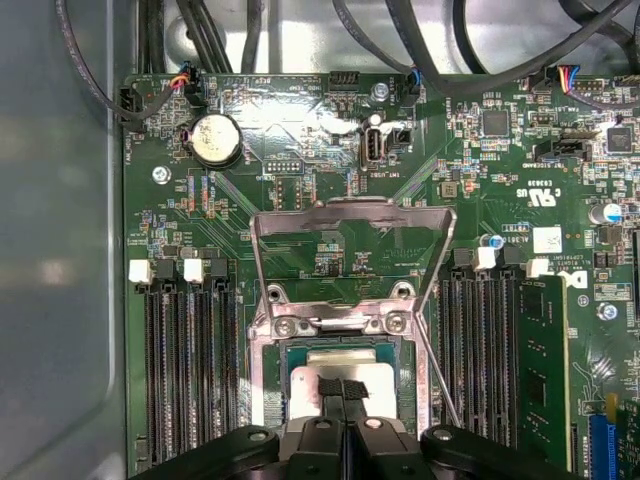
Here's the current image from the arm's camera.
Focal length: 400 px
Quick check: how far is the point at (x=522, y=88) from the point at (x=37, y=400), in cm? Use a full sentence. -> The distance separating the point at (x=522, y=88) and the point at (x=37, y=400) is roughly 22.0 cm.
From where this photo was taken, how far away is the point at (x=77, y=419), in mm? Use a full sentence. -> The point at (x=77, y=419) has a depth from the camera of 134 mm.
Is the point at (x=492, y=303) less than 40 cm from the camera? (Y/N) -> Y
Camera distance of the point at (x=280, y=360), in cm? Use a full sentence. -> Along the camera's viewing axis, the point at (x=280, y=360) is 16.6 cm out.
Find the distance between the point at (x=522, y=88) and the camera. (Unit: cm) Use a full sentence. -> Looking through the camera, the point at (x=522, y=88) is about 17.8 cm away.
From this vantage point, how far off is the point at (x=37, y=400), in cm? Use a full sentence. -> The point at (x=37, y=400) has a depth from the camera of 11.5 cm.
